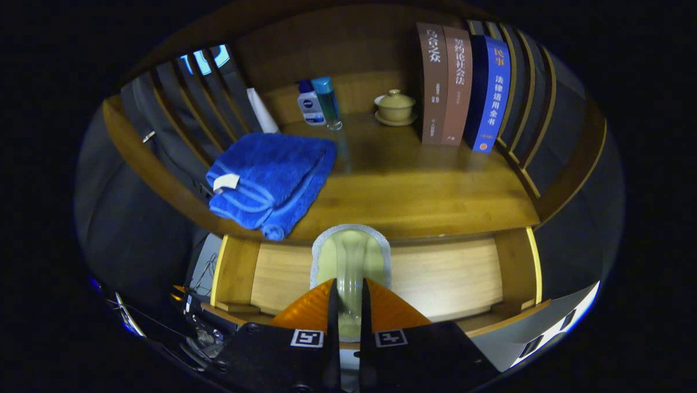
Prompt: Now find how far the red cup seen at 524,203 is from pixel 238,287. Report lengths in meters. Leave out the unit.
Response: Not in frame

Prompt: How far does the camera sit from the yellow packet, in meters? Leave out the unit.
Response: No yellow packet in view

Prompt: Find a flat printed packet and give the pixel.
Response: Not in the image

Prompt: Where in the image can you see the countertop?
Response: 417,186

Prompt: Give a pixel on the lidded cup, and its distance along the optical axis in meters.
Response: 394,106, 0.314 m

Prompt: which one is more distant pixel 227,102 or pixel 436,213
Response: pixel 227,102

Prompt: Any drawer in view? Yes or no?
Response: Yes

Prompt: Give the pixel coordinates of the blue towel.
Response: 269,177

